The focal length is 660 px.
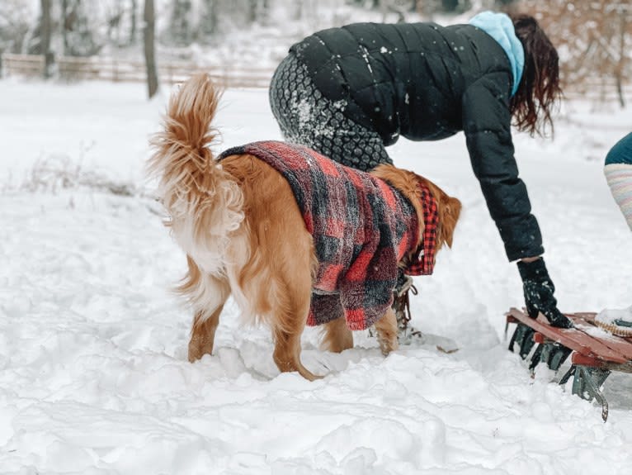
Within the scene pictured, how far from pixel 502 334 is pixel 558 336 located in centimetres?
126

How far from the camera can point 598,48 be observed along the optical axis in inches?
857

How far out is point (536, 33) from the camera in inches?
141

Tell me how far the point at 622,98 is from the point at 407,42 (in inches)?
939

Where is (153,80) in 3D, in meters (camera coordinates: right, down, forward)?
(-4.86, -4.70, 19.88)

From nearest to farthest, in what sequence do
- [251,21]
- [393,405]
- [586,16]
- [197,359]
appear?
[393,405] < [197,359] < [586,16] < [251,21]

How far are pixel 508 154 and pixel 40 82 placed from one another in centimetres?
2552

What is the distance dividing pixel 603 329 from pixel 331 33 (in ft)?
6.88

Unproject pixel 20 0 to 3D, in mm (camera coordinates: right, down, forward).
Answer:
(-15665, -12540, 35125)

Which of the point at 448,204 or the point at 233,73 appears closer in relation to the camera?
the point at 448,204

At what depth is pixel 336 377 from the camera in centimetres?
272

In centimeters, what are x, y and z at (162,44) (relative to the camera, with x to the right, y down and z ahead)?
(-953, -1195, 4106)

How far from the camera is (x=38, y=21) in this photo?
1331 inches

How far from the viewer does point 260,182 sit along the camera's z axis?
2732 mm

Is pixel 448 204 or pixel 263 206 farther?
pixel 448 204

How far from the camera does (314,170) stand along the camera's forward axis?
2.85 metres

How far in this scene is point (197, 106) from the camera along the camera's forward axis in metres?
2.45

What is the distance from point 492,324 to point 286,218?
7.85ft

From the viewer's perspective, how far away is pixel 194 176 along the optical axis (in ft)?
8.27

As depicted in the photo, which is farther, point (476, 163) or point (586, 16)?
point (586, 16)

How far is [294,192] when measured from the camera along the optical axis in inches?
108

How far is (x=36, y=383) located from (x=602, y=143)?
55.8 ft

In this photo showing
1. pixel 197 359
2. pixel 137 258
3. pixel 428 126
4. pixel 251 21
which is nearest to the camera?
pixel 197 359
